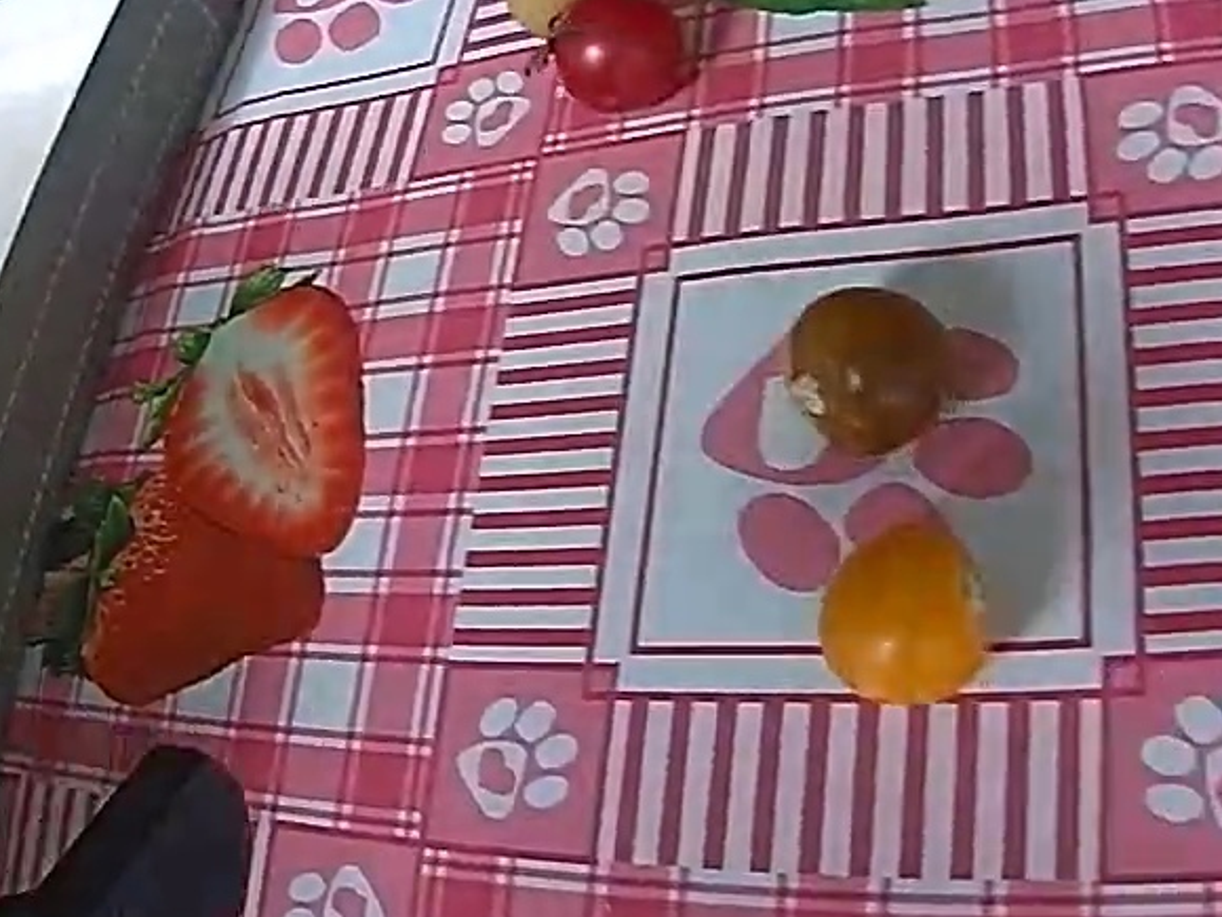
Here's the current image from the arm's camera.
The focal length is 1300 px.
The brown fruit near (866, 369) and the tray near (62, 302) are 6.8 inches apart.
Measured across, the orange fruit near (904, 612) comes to 0.8 inches.
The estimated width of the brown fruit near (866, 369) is 0.9 inches.
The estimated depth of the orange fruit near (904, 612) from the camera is 6.1 inches.
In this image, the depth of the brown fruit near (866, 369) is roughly 6.7 inches.
